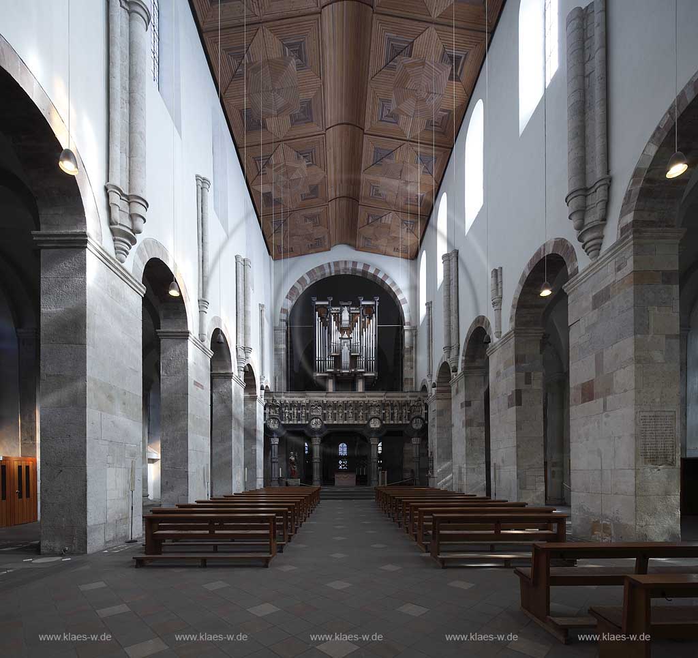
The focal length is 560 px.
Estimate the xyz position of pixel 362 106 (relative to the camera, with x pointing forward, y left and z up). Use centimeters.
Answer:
(1700, -40, 676)

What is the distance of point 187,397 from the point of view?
38.0 ft

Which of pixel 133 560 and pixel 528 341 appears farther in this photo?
pixel 528 341

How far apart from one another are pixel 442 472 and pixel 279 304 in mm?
12150

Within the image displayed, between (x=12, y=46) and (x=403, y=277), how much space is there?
77.0ft

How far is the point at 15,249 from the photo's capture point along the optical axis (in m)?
13.6

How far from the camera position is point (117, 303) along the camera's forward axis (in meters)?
8.15

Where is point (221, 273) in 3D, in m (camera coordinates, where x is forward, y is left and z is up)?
(15.59, 3.54, 1.54)

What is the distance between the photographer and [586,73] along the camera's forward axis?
321 inches

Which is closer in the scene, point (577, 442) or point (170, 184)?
point (577, 442)

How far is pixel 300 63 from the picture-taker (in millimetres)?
14852

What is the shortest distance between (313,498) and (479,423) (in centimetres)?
507

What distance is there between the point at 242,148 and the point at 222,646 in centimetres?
1649

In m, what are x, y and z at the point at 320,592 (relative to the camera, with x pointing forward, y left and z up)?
(5.13, 0.27, -2.41)

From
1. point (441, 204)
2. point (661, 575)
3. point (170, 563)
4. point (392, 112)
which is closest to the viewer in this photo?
point (661, 575)

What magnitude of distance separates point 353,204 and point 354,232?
290 cm

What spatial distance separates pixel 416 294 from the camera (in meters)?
27.4

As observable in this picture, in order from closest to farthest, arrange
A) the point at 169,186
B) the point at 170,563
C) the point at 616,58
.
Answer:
the point at 170,563, the point at 616,58, the point at 169,186

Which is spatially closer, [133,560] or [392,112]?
[133,560]

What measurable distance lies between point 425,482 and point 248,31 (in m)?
18.6

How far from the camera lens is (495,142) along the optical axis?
43.2 feet

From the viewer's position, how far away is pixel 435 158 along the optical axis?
18.8 metres

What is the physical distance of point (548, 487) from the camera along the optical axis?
17469mm
